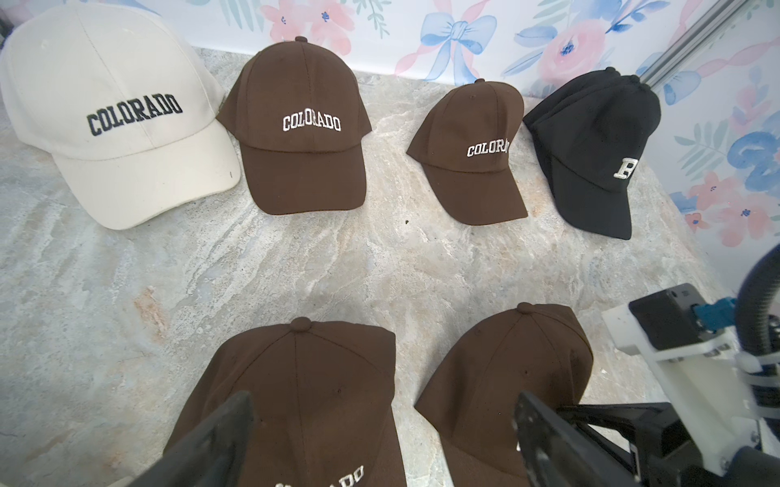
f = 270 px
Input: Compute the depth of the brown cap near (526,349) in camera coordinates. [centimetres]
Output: 25.6 cm
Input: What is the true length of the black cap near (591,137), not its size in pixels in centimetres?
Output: 23.2 cm
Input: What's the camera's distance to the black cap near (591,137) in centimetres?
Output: 47.5 cm
